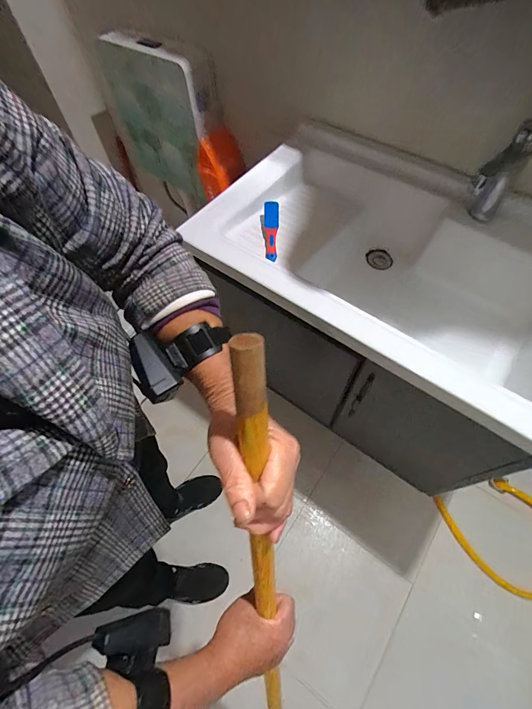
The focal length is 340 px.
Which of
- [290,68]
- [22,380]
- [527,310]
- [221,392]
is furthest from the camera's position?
[290,68]

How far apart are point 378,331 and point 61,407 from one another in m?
0.495

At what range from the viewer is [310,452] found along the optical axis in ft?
3.712

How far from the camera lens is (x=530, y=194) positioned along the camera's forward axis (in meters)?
0.707

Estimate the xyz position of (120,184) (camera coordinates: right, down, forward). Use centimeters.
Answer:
(-13.5, -15.9, 31.3)

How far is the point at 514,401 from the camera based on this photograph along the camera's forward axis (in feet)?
1.686

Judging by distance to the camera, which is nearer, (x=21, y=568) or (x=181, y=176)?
(x=21, y=568)

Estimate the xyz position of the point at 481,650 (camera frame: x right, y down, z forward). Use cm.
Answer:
(60.4, 82.7, 94.1)

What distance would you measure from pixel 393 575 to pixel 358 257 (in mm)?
918

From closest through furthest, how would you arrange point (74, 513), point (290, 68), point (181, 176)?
point (74, 513) < point (290, 68) < point (181, 176)

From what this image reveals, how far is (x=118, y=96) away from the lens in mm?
1082

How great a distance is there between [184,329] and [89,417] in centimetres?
14.2

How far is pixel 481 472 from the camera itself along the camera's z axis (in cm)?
64.0

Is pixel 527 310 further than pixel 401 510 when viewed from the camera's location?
No

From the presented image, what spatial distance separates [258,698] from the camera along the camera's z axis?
83.5 centimetres

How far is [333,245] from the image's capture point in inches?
34.50

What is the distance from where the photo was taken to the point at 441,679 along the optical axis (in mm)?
928

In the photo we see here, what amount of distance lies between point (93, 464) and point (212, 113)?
3.875ft

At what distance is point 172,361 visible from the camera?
0.337m

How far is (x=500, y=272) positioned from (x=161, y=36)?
1094mm

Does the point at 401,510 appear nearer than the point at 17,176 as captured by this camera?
No

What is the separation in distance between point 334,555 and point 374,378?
71.7cm

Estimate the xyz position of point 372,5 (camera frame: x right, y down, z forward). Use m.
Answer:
(0.187, -0.612, 0.591)
